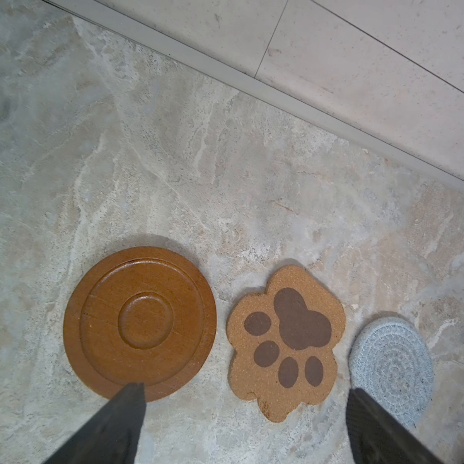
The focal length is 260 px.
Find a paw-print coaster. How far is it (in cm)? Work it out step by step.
Position in the image: (285, 324)
Edges: (239, 397), (332, 294)
Size in the image = sqrt((332 - 239)^2 + (397 - 294)^2) = 139 px
Actual size ≈ 12.3 cm
Distance = focal length * actual size / size in the image = 260 * 12.3 / 139 = 23.0 cm
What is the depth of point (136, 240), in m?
0.214
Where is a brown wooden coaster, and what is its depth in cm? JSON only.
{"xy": [141, 316], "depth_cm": 20.2}
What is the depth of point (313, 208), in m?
0.272
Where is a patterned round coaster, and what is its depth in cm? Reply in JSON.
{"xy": [391, 368], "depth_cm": 26.9}
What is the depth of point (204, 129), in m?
0.245
